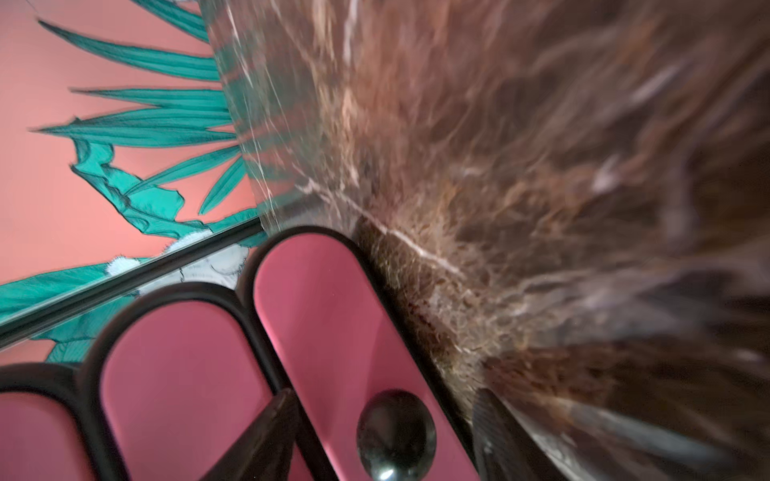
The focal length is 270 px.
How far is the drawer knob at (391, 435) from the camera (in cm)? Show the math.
Actual size: about 3.0 cm
Edge pixels: (356, 435), (436, 435)
Apparent size = 436 - 356 = 80 px
Distance from the camera = focal length * actual size / apparent size = 270 * 3.0 / 80 = 10.1 cm
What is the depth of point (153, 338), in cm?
10.9
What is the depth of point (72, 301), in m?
0.532
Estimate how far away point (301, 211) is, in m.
0.233
